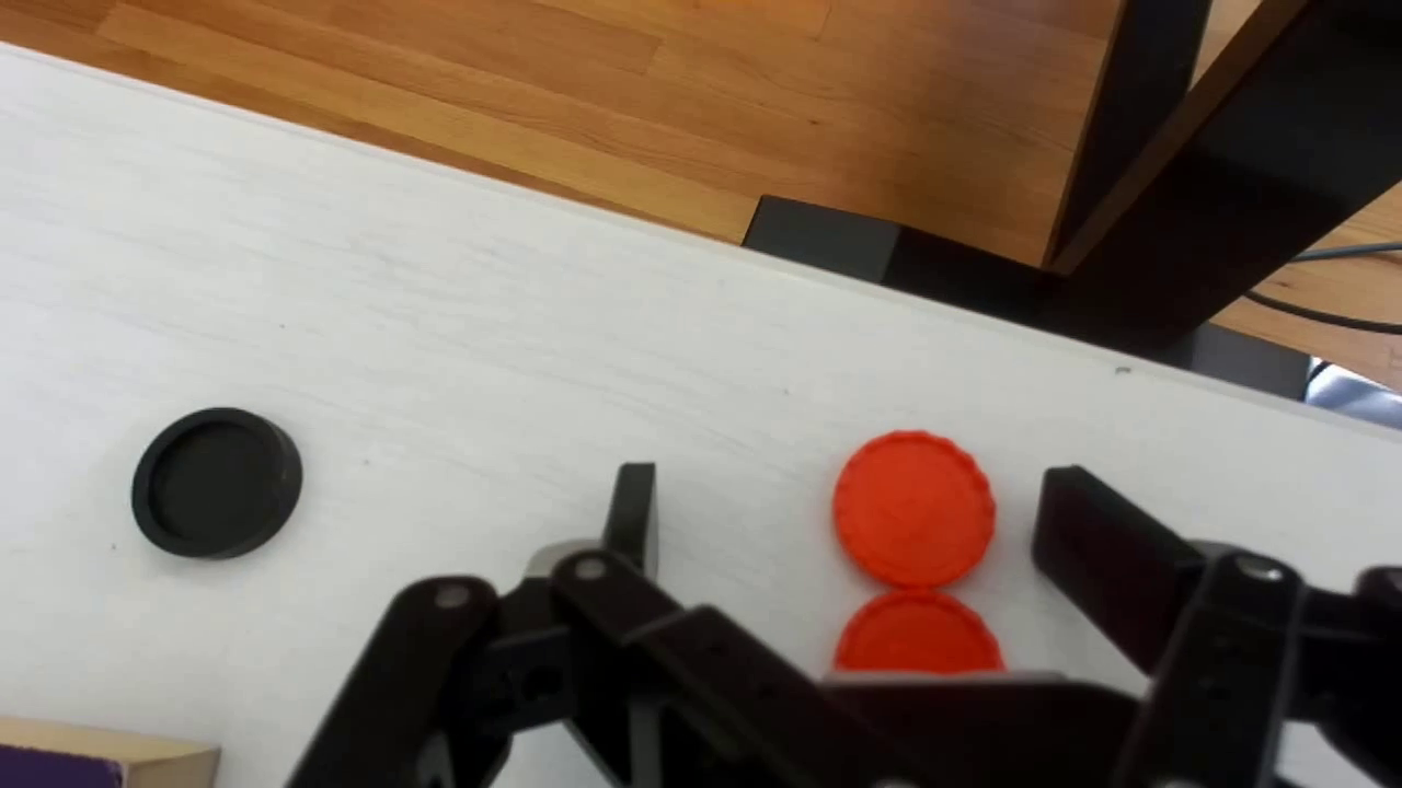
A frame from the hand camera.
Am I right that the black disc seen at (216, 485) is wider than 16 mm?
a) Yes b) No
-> a)
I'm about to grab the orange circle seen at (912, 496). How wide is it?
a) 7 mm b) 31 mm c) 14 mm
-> b)
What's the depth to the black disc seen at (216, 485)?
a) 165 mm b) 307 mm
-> a)
